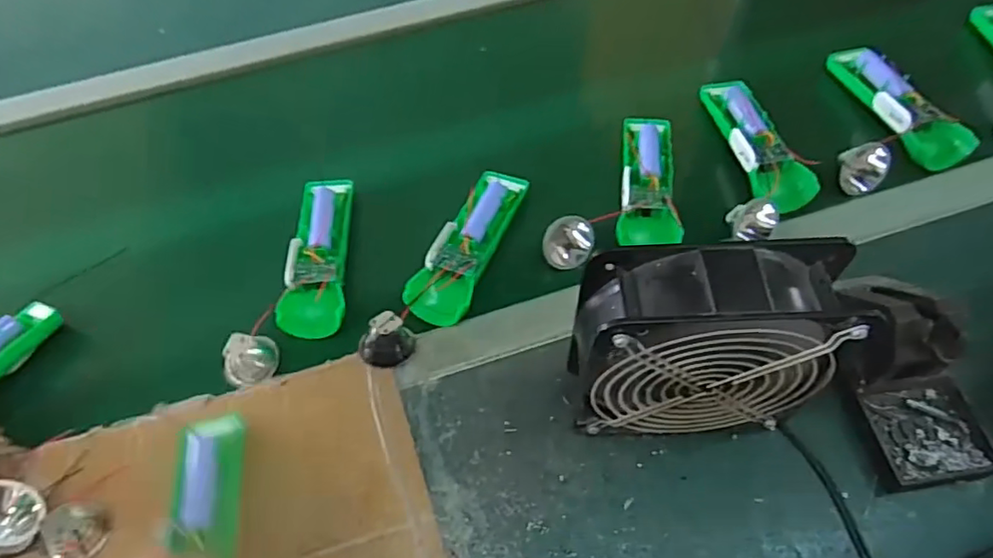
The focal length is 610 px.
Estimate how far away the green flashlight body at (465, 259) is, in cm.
52.6
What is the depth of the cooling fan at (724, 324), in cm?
37.3
